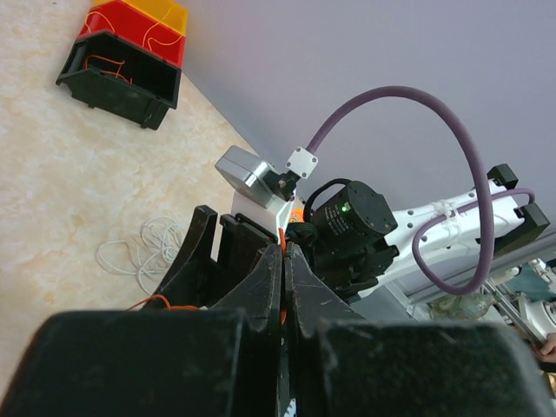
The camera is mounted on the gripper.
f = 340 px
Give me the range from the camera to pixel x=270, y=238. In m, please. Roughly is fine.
0.27 m
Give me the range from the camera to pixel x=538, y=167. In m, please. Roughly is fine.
0.63 m
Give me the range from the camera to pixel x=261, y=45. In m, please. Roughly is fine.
0.75 m
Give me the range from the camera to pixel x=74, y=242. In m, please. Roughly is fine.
0.45 m
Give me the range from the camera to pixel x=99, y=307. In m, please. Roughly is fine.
0.43 m
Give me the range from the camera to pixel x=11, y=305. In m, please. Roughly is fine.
0.38 m
